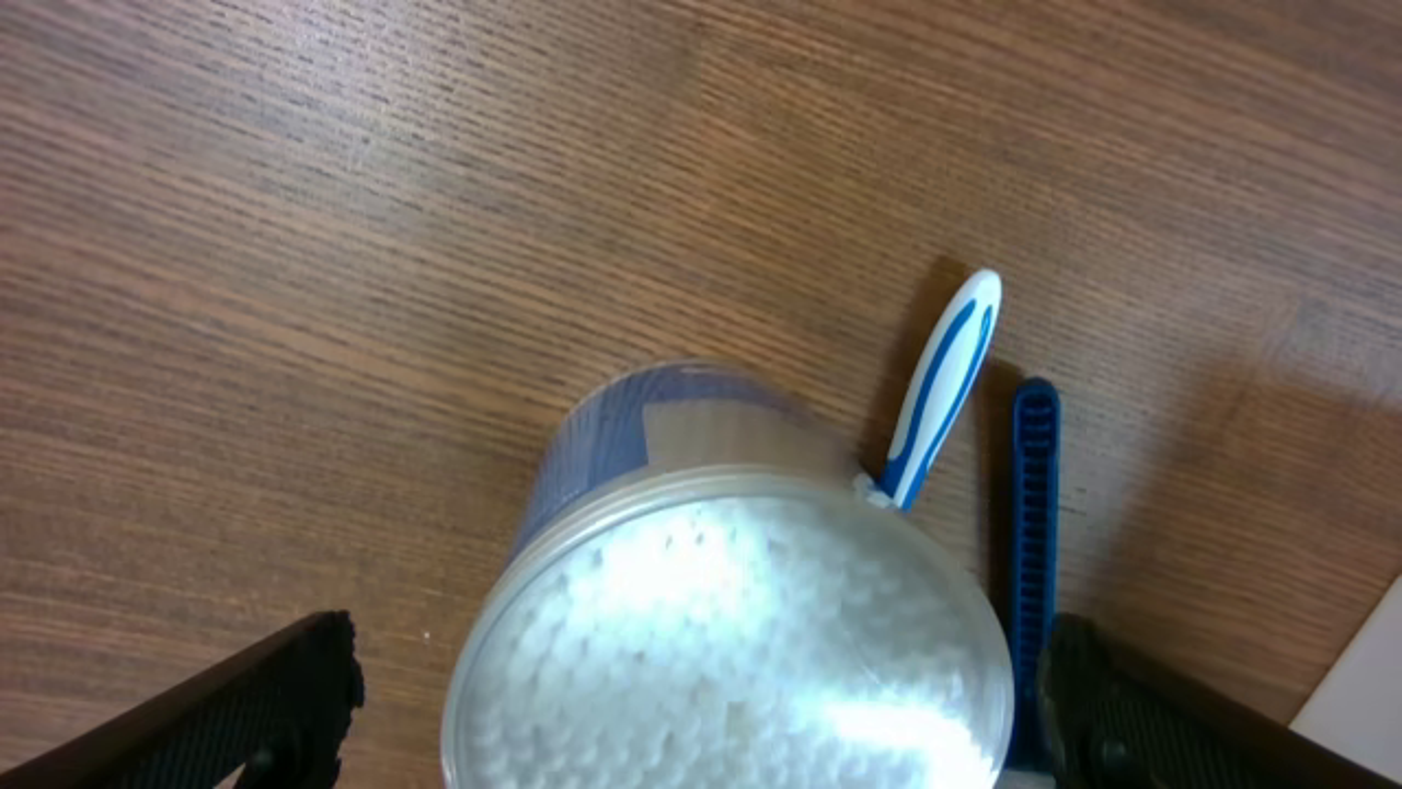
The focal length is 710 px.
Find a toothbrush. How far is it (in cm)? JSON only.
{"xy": [951, 360], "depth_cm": 16.6}
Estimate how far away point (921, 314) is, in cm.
17.3
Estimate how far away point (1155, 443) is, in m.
0.19
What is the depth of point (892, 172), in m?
0.16
